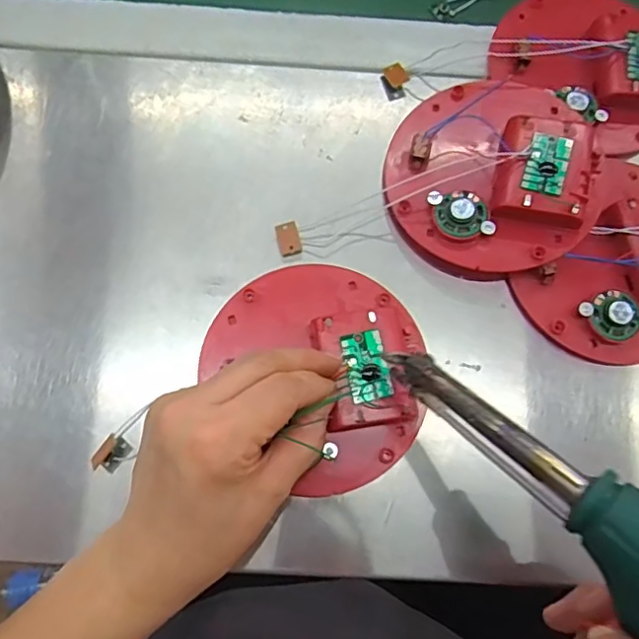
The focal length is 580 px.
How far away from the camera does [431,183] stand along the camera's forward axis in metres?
0.331

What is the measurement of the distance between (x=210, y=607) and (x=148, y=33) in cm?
41.9

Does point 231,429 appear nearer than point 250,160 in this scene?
Yes

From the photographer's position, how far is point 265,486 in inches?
9.98

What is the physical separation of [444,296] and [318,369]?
104 mm

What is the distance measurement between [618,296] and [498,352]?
74mm

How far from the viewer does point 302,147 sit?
354 millimetres

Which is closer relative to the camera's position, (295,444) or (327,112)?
(295,444)

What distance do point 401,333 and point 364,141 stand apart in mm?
128

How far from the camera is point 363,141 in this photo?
0.357 meters

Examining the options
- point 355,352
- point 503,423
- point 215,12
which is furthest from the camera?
point 215,12

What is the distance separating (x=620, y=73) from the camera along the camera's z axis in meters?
0.357

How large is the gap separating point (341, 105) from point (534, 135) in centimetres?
11.8

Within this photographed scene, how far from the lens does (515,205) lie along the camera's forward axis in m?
0.319

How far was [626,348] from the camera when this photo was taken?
0.326 metres

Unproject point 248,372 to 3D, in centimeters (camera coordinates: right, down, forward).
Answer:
(-3.1, 2.3, 25.4)

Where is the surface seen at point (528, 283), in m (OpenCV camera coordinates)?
(0.120, -0.021, 0.333)

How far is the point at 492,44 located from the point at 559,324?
0.620 feet

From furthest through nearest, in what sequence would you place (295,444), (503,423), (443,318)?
(443,318)
(295,444)
(503,423)

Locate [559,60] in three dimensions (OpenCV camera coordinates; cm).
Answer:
(15.2, -16.3, 36.6)

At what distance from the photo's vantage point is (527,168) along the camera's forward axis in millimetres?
320

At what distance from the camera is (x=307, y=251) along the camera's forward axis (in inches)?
13.38

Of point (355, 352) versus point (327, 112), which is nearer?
point (355, 352)
